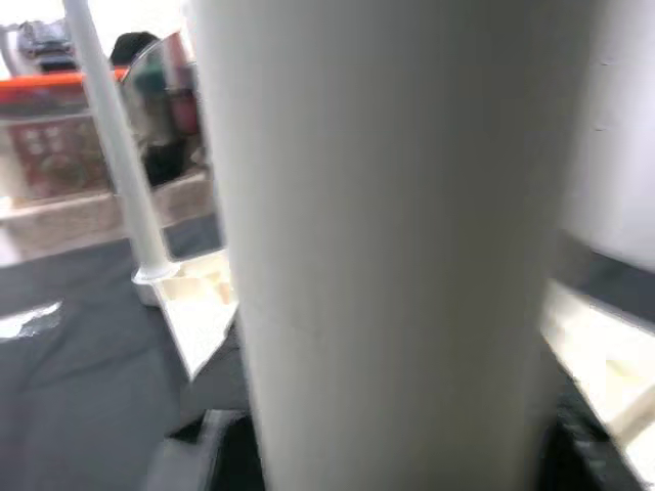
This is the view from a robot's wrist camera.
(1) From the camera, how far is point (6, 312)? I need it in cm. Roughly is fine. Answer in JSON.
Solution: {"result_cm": 54}
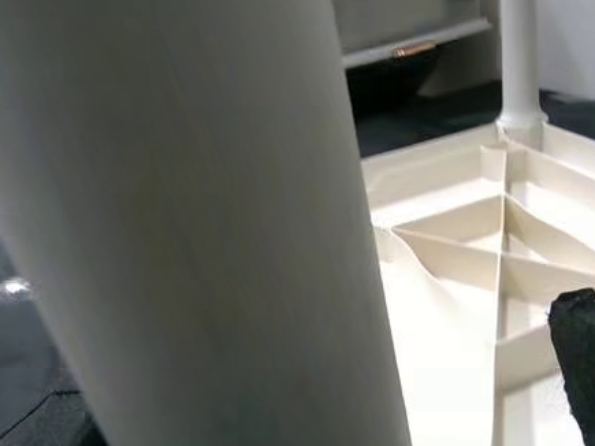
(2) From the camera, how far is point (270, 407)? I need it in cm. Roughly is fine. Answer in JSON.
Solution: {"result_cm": 6}
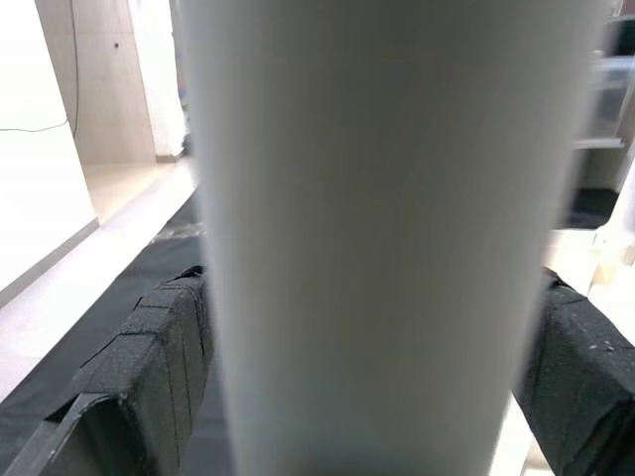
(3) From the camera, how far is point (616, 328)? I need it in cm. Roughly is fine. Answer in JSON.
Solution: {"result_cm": 7}
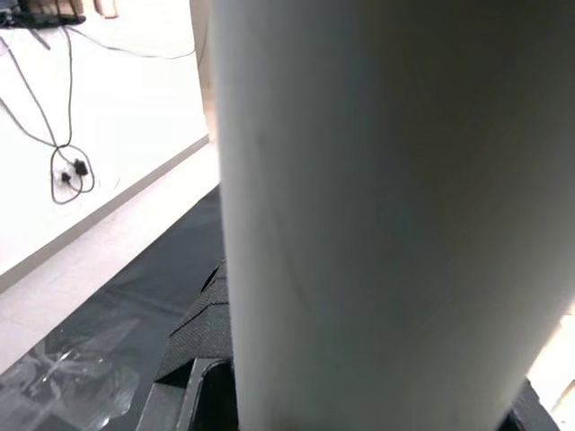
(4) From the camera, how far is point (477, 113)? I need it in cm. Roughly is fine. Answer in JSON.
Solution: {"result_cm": 4}
